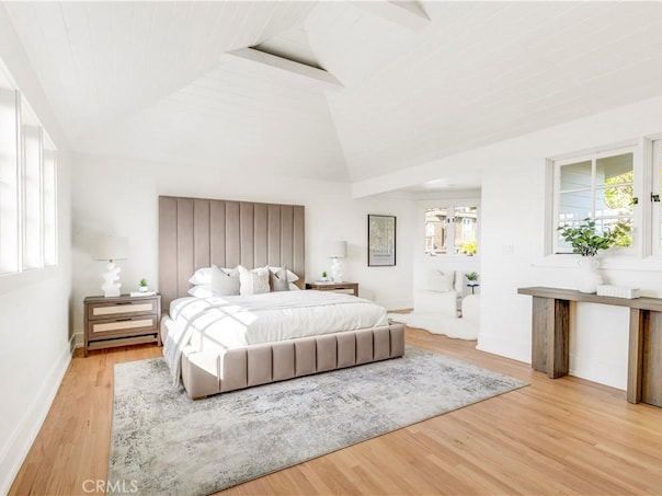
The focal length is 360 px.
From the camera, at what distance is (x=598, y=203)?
3.42 m

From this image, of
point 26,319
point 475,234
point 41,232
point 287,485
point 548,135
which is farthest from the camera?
point 475,234

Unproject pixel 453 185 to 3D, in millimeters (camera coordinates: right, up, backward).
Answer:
(2034, 1043, -6042)

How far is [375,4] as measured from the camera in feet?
8.29

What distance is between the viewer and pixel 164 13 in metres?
2.17

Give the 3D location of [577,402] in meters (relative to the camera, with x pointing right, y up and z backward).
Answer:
(1.90, -1.19, -2.81)

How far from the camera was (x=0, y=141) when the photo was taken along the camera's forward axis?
6.57 feet

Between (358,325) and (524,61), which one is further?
(358,325)

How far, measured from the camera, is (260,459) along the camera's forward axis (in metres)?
2.01

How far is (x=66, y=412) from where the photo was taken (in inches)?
101

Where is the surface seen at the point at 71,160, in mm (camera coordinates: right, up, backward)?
(-3137, 1060, -4319)

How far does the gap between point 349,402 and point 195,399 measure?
1.18 m

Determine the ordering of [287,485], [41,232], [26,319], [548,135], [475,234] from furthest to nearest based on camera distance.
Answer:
1. [475,234]
2. [548,135]
3. [41,232]
4. [26,319]
5. [287,485]

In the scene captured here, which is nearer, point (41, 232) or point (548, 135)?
point (41, 232)

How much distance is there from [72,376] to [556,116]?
512 cm

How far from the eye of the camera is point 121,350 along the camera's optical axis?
416 cm

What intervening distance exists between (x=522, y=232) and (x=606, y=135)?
3.75 ft

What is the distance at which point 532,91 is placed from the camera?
322 cm

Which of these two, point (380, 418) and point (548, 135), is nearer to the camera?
point (380, 418)

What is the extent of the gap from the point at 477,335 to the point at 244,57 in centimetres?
424

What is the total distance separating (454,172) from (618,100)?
1767mm

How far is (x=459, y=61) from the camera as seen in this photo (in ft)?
10.4

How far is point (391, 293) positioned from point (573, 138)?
13.8 ft
